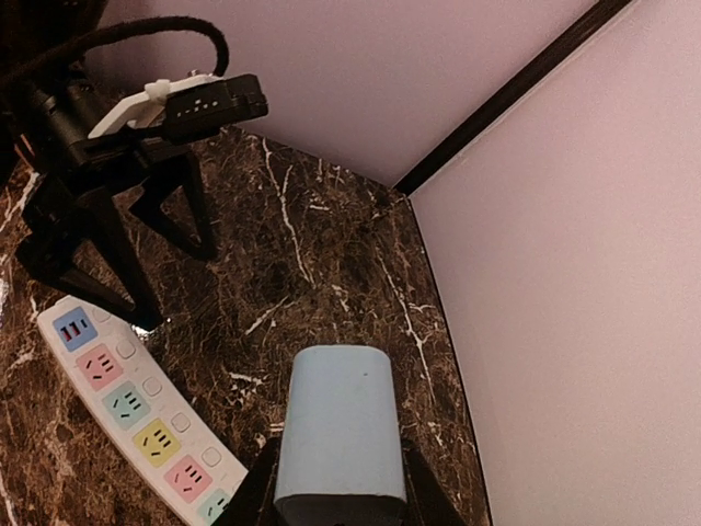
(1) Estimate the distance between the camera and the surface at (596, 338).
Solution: Approx. 456 millimeters.
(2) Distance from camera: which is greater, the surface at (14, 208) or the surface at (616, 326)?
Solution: The surface at (616, 326).
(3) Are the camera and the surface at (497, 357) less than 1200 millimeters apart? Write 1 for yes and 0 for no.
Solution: 1
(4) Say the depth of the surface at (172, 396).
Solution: Approx. 306 millimeters.
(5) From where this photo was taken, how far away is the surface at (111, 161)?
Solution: Approx. 172 millimeters.
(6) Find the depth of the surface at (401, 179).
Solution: Approx. 859 millimeters.
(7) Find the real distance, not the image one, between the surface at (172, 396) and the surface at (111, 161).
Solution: Approx. 223 millimeters.
